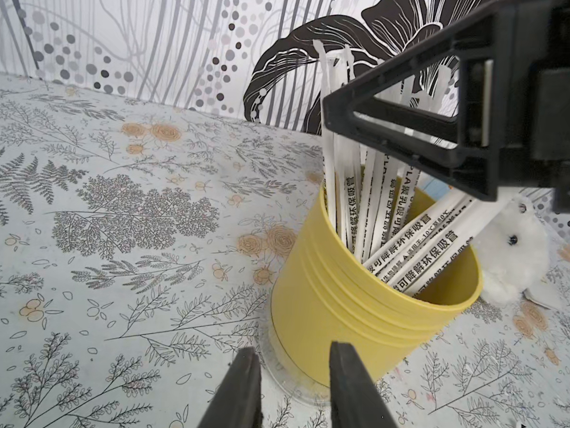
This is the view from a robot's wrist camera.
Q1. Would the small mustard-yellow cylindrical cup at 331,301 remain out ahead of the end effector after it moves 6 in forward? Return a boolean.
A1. False

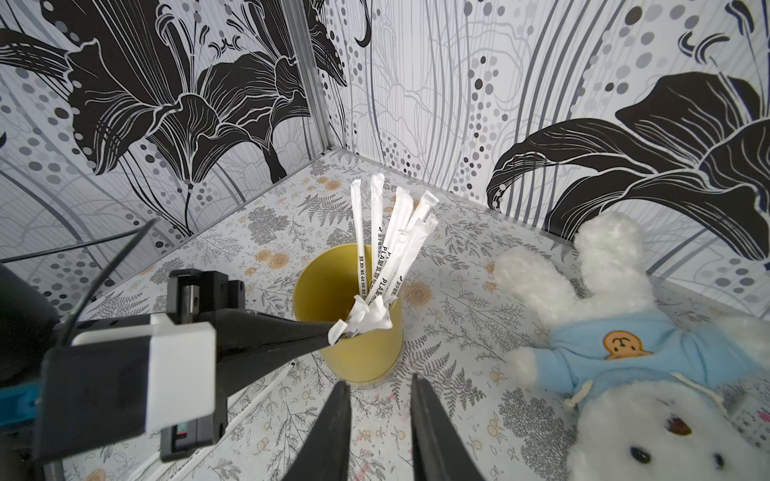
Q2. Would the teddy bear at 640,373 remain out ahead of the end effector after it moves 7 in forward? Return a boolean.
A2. False

